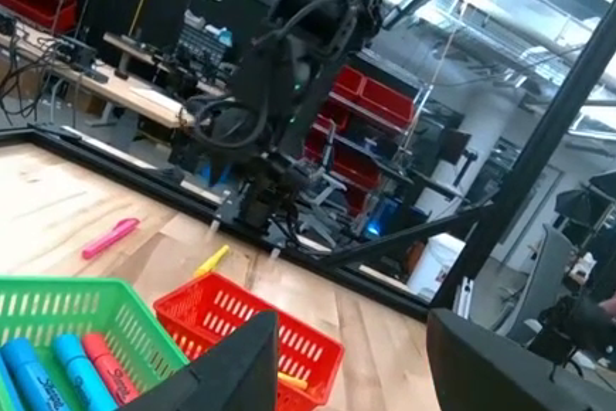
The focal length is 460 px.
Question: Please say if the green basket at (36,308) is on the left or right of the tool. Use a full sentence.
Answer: The lateral correction needed for the green basket at (36,308) is to the left.

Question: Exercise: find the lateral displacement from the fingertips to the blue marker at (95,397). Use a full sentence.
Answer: The side offset from the fingertips to the blue marker at (95,397) works out to 5.9 inches left.

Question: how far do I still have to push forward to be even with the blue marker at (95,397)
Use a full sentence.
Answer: Depth-wise, along the approach, the blue marker at (95,397) lies in front of the fingers by 5.7 inches.

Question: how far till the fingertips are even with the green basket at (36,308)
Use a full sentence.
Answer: Only counting the approach direction, the green basket at (36,308) is forward of the fingertip plane by 7.3 inches.

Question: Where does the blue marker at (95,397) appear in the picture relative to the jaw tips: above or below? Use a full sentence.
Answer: The blue marker at (95,397) appears below the jaw tips in the picture.

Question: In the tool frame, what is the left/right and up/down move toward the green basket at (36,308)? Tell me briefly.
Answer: Shift 8.0 inches left and 3.5 inches down.

